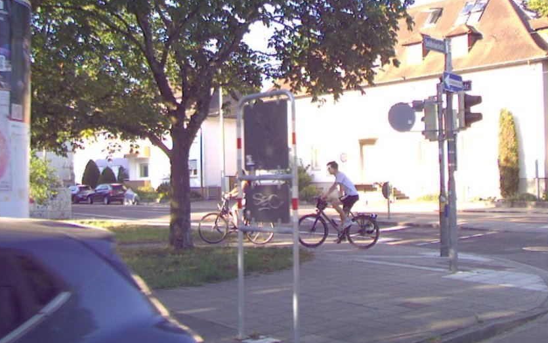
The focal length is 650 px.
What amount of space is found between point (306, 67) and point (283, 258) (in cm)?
457

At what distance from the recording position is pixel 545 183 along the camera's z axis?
1389 inches

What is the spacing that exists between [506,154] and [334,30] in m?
25.6

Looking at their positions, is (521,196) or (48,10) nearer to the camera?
(48,10)

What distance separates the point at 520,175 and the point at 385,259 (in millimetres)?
25839

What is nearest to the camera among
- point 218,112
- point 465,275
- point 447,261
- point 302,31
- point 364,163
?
point 465,275

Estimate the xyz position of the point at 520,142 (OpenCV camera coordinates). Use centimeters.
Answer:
(1302, -149, 3573)

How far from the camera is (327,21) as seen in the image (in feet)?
44.4

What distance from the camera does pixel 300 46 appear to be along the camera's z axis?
1369 centimetres

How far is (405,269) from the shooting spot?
1062 centimetres

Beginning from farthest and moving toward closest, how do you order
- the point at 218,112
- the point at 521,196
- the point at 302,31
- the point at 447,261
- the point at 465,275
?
the point at 218,112
the point at 521,196
the point at 302,31
the point at 447,261
the point at 465,275

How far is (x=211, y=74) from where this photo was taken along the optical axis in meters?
14.9

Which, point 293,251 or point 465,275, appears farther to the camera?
point 293,251

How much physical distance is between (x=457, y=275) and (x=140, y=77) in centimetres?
990

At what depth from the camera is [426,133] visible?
525 inches

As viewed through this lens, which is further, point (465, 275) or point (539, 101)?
point (539, 101)

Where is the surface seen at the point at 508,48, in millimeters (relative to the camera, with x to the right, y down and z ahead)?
(12872, -6517, 36954)

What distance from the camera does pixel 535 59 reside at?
116 ft

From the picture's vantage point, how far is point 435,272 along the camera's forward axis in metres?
10.4

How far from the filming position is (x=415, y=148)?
4062 cm

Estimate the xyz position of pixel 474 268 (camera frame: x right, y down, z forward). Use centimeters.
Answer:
(325, 152, 1094)

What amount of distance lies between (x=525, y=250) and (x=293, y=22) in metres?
6.79

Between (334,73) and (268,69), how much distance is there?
1.94m
